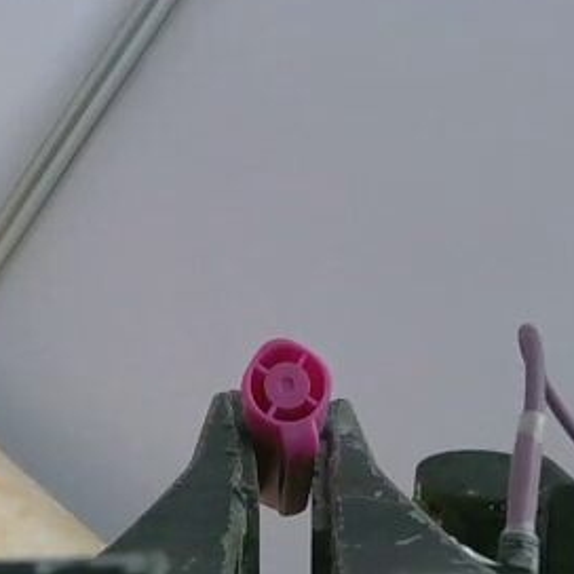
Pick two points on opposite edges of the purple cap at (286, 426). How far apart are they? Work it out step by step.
Real span ≈ 1.2 cm
Edges: (246, 418), (322, 434)
Apparent span = sqrt((322 - 246)^2 + (434 - 418)^2) = 78 px
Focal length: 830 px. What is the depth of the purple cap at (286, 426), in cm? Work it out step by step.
Distance from the camera = focal length * real span / apparent span = 830 * 1.2 / 78 = 12.8 cm
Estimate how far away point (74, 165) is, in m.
0.87
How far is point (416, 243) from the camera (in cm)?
77.7
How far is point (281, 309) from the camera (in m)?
0.81
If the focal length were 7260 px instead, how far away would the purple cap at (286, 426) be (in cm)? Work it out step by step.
Distance from the camera = focal length * real span / apparent span = 7260 * 1.2 / 78 = 111.7 cm
